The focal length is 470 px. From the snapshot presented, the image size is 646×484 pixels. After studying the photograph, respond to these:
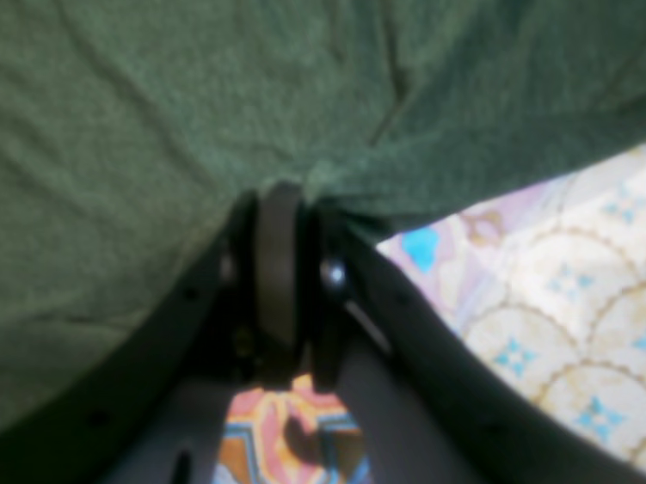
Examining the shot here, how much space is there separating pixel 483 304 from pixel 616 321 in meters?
0.038

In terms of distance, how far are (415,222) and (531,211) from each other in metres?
0.038

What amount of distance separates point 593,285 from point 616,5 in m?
0.083

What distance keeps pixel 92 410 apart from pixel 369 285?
1.89 inches

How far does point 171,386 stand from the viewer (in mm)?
64

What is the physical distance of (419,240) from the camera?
0.514ft

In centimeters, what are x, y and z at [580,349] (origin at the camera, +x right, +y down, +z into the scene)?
(8.1, 3.4, 15.4)

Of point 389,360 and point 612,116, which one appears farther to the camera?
point 612,116

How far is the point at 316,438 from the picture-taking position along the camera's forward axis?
0.178 metres

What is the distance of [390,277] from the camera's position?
88 mm

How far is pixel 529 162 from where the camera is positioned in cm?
14.5

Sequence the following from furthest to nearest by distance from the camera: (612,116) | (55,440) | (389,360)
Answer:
(612,116), (389,360), (55,440)

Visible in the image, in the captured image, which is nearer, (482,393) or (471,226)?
(482,393)

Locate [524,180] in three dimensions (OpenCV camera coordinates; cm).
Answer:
(6.1, -1.8, 14.8)

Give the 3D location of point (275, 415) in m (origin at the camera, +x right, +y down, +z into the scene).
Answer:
(-0.019, 0.068, 0.183)

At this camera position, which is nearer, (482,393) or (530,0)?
(482,393)

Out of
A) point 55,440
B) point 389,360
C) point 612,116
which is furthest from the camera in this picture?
point 612,116

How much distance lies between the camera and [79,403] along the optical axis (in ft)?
0.193

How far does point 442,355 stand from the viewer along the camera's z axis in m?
0.070

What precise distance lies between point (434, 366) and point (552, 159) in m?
0.102

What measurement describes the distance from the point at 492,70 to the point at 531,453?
0.411 ft

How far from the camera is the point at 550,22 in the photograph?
5.75 inches

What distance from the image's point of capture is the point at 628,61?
140 millimetres
